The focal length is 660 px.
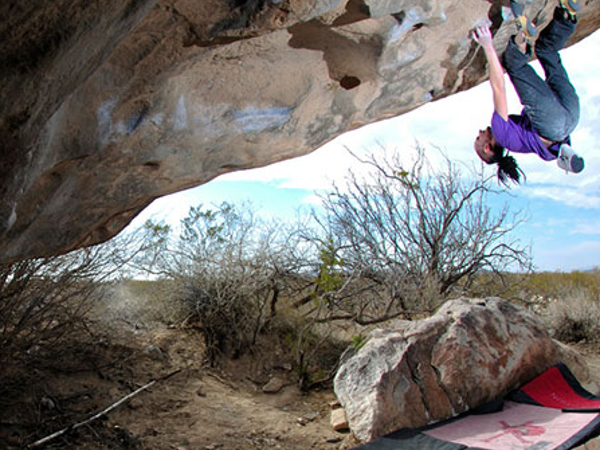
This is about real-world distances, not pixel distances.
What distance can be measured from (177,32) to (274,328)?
5170 mm

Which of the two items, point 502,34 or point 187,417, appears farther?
point 187,417

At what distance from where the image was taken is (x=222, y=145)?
3.94 metres

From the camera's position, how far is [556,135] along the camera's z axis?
385 cm

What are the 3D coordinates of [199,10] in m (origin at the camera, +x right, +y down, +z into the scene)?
(-0.46, -0.97, 2.95)

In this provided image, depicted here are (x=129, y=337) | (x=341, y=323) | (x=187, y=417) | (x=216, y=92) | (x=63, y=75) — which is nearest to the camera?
(x=63, y=75)

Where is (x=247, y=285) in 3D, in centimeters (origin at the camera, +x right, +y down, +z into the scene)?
(-63, 72, 781)

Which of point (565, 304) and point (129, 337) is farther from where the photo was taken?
point (565, 304)

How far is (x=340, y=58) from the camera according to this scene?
13.2 ft

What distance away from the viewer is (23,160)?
2508 mm

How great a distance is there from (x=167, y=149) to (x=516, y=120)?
198 centimetres

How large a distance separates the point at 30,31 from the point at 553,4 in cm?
315

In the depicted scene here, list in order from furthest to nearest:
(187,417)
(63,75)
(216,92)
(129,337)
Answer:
(129,337)
(187,417)
(216,92)
(63,75)

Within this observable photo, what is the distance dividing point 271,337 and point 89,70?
18.3ft

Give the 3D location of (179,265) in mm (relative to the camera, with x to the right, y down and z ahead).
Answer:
(-1479, 493, 7960)

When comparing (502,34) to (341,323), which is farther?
(341,323)

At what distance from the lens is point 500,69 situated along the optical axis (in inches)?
149

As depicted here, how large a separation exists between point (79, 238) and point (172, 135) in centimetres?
86

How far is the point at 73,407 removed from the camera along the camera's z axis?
16.7 feet

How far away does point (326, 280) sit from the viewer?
715 centimetres

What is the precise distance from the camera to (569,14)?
3.84 metres

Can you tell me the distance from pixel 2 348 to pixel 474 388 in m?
3.82

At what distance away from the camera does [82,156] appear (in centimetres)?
318
